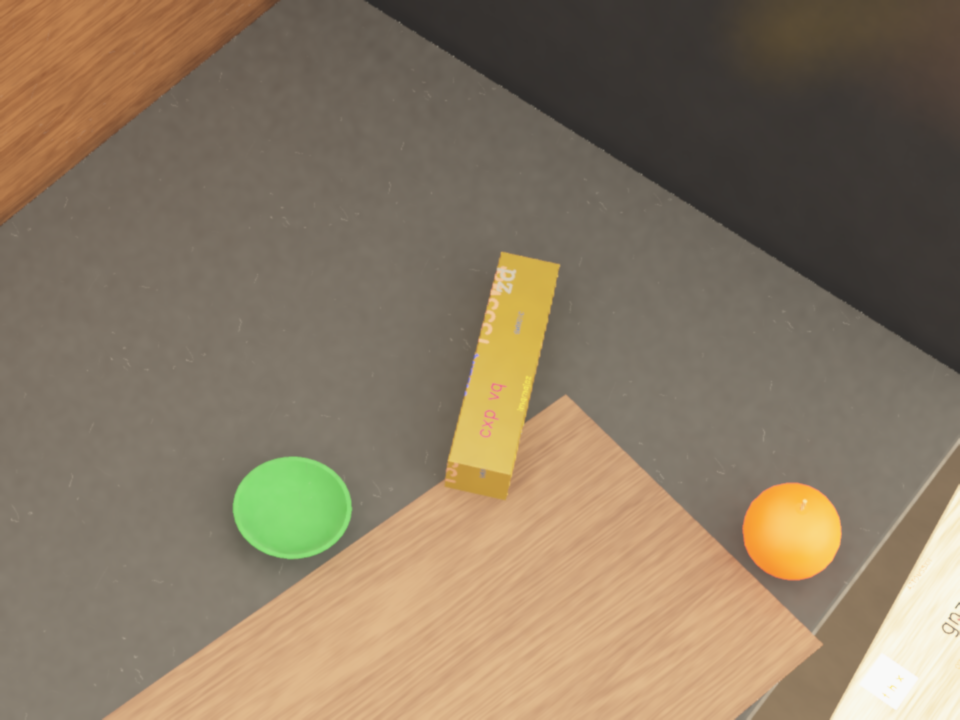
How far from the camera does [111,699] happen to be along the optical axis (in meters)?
1.295

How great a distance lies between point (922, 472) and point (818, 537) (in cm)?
14.7

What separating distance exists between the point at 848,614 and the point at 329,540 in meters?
0.656

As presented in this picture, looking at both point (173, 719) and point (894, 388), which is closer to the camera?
point (173, 719)

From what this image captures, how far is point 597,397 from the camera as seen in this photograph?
146.6 cm

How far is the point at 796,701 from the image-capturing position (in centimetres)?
199.2

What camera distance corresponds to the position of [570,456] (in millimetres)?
1434

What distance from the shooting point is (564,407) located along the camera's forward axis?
4.782ft

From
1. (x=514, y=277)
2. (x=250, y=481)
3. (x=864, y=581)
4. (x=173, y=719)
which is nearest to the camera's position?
(x=173, y=719)

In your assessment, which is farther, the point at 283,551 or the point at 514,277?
the point at 514,277

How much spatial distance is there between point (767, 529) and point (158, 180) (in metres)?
0.551

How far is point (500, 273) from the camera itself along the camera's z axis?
1.477 meters

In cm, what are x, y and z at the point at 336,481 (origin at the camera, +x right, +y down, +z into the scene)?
(-10.0, 8.5, 138.4)

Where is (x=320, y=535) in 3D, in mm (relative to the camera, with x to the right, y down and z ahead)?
(-111, 122, 1373)

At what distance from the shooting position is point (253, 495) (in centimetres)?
138.1

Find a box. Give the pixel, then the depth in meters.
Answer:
(502, 377), 1.423 meters

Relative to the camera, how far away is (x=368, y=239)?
153.2 cm

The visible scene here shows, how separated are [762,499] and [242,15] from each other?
2.026ft
